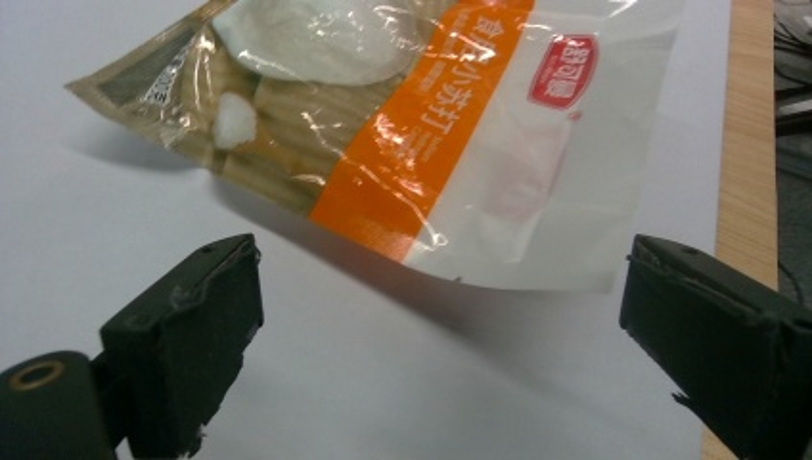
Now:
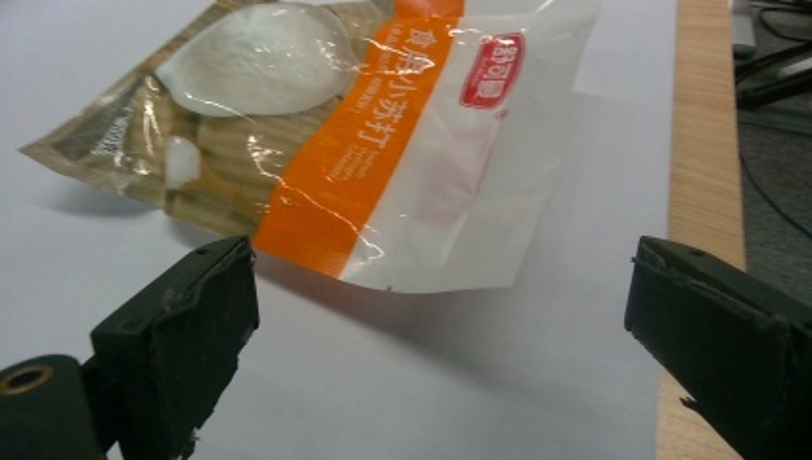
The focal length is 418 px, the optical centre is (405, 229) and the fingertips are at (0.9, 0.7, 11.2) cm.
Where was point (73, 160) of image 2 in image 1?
[118, 104]
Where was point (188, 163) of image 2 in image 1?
[243, 124]
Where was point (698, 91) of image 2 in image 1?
[741, 118]
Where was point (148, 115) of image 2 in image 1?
[200, 67]
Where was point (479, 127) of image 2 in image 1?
[550, 126]
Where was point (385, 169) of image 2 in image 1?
[450, 156]
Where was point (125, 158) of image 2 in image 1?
[172, 109]
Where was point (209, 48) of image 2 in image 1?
[269, 6]
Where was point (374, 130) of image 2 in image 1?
[437, 115]
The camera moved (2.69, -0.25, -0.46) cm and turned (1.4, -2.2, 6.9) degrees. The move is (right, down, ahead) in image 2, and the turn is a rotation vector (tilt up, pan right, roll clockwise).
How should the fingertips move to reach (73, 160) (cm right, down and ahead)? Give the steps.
In image 1: (118, 104)
Lens distortion: small
Corrected for the turn = (118, 104) rotated by (-1.4, 2.2, -6.9) degrees = (131, 151)
Disparity in x = 131 − 73 = 58 px
Pixels from centre = 131 − 405 = -274 px
Depth = (focal length × move right − pixels from centre × move ahead) ÷ disparity = (418 × 2.69 − (-274) × (-0.46)) ÷ 58 = (1124.42 − 126.04) ÷ 58 = 998.38 ÷ 58 = 17.2 cm
Right of the camera = (x − centre x) × depth ÷ focal length = (73 − 405) × 17.2 ÷ 418 = -13.7 cm
Down from the camera = (y − centre y) × depth ÷ focal length = (160 − 229) × 17.2 ÷ 418 = -2.8 cm
From the fingertips = (right, down, depth) − fingertips = (-13.7, -2.8, 17.2) − (0.9, 0.7, 11.2) = (-14.6, -3.5, 6.0) cm
Between the fingers? no
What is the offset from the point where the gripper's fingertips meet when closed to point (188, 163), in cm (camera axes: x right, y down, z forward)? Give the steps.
In image 1: (243, 124)
Lens distortion: small
Corrected for the turn = (243, 124) rotated by (-1.4, 2.2, -6.9) degrees = (251, 155)
Disparity in x = 251 − 188 = 63 px
Pixels from centre = 251 − 405 = -154 px
Depth = (focal length × move right − pixels from centre × move ahead) ÷ disparity = (418 × 2.69 − (-154) × (-0.46)) ÷ 63 = (1124.42 − 70.84) ÷ 63 = 1053.58 ÷ 63 = 16.7 cm
Right of the camera = (x − centre x) × depth ÷ focal length = (188 − 405) × 16.7 ÷ 418 = -8.7 cm
Down from the camera = (y − centre y) × depth ÷ focal length = (163 − 229) × 16.7 ÷ 418 = -2.6 cm
From the fingertips = (right, down, depth) − fingertips = (-8.7, -2.6, 16.7) − (0.9, 0.7, 11.2) = (-9.6, -3.3, 5.5) cm
Between the fingers? no
